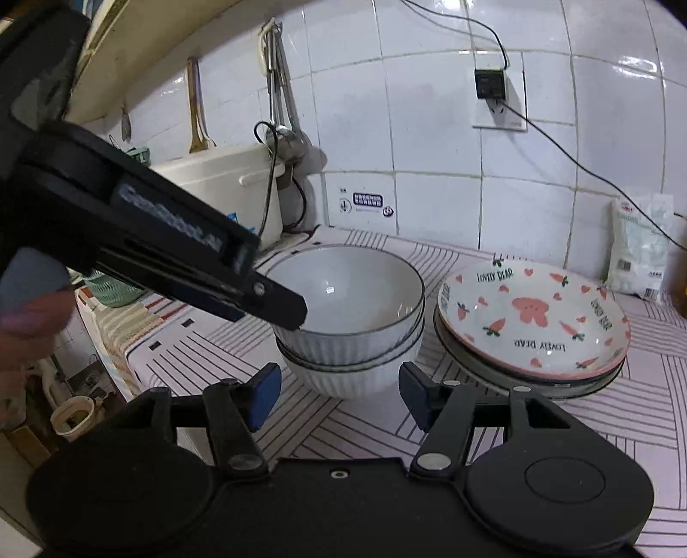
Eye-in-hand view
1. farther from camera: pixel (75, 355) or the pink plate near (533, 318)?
pixel (75, 355)
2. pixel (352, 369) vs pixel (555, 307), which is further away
pixel (555, 307)
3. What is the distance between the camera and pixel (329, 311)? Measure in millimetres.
269 millimetres
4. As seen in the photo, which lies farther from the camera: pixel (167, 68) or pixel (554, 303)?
pixel (167, 68)
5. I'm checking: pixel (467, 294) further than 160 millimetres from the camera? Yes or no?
yes
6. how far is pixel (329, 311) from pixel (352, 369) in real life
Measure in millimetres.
78 millimetres
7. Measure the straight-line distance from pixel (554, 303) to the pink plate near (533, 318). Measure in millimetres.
45 millimetres
